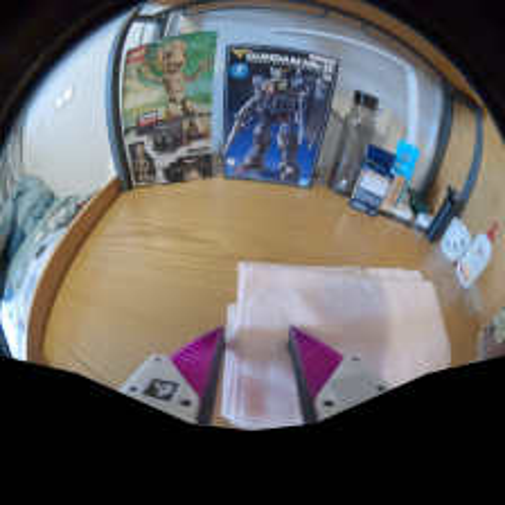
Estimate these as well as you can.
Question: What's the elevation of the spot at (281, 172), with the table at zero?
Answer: Roughly 33mm

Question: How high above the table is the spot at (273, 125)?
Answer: Roughly 135mm

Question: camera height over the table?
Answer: Roughly 212mm

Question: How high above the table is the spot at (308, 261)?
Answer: Roughly 0mm

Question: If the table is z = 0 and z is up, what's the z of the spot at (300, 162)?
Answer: Roughly 62mm

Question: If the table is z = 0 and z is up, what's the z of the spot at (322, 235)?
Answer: Roughly 0mm

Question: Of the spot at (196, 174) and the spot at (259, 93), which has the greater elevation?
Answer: The spot at (259, 93)

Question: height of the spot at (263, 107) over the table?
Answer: Roughly 169mm

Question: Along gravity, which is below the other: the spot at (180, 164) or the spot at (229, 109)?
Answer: The spot at (180, 164)

